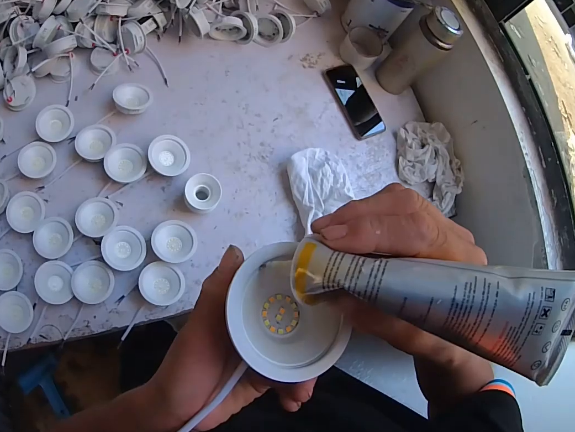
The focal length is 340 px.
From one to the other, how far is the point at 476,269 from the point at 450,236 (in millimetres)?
25

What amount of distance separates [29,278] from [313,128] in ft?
1.971

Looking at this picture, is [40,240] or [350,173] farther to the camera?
[350,173]

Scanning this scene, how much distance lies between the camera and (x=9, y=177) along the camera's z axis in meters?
0.469

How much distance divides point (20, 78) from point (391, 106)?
769 mm

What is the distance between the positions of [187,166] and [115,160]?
0.125m

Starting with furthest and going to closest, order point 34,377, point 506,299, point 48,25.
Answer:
1. point 34,377
2. point 48,25
3. point 506,299

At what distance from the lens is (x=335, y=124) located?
0.656m

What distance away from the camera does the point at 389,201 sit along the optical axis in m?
0.156

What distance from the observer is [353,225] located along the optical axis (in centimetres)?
14.4

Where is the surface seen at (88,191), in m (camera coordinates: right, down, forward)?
(-0.340, -0.041, 0.510)

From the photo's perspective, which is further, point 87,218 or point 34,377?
point 34,377

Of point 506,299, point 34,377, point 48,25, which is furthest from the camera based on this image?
point 34,377

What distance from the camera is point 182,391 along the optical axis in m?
0.168

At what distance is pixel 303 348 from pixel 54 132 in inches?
22.31

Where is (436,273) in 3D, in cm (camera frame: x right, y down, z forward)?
(5.8, 2.2, 12.0)

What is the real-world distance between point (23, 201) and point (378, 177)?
67.6 cm

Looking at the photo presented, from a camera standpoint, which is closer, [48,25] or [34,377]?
[48,25]

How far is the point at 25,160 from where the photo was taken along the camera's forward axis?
17.89 inches

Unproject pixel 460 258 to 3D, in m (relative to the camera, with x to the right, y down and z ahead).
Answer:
(0.081, 0.020, 0.141)

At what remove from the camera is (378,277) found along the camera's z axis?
0.408 ft

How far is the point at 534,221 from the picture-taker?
53.1cm

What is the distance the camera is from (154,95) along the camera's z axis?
1.850ft
